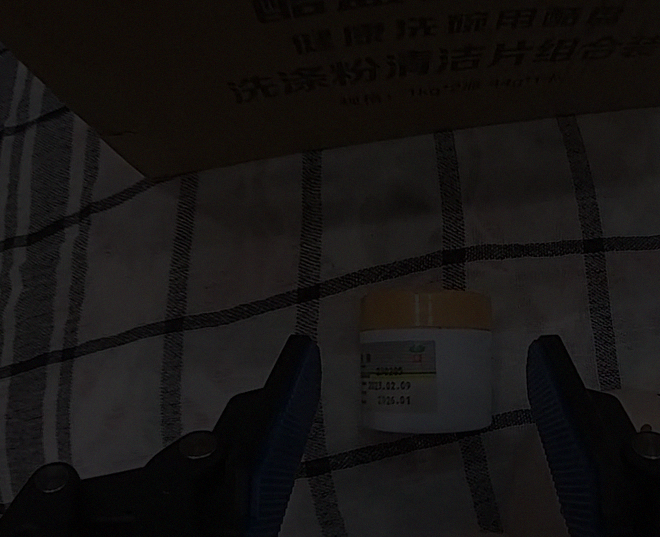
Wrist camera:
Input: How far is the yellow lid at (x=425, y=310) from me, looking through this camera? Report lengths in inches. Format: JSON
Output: {"result_in": 5.4}
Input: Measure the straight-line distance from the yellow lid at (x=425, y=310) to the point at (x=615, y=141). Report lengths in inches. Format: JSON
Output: {"result_in": 4.4}
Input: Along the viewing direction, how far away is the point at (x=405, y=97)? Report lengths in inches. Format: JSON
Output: {"result_in": 6.2}
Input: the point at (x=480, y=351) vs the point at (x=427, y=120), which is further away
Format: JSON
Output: {"result": "point at (x=427, y=120)"}
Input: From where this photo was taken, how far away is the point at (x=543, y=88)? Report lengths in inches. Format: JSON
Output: {"result_in": 6.2}
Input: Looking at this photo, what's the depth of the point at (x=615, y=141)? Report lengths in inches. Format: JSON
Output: {"result_in": 7.0}
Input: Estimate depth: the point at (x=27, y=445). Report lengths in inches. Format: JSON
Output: {"result_in": 7.4}
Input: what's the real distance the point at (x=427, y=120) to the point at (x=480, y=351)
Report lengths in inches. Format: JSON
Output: {"result_in": 3.3}
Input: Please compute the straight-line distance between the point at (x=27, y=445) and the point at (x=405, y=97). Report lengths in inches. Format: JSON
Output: {"result_in": 8.1}
